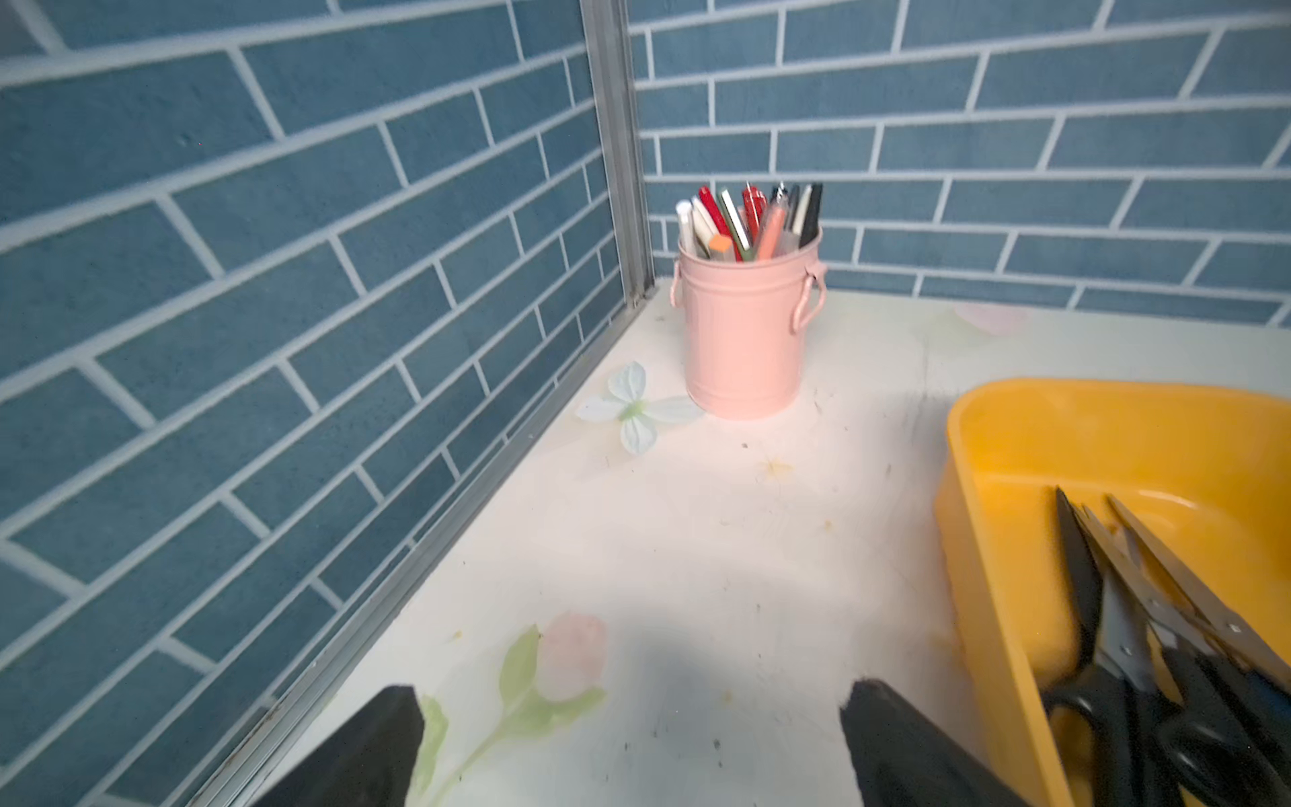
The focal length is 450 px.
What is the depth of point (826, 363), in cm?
38.1
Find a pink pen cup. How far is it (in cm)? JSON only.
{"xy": [750, 315], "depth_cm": 29.6}
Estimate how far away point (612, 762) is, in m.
0.21
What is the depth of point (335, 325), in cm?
27.9
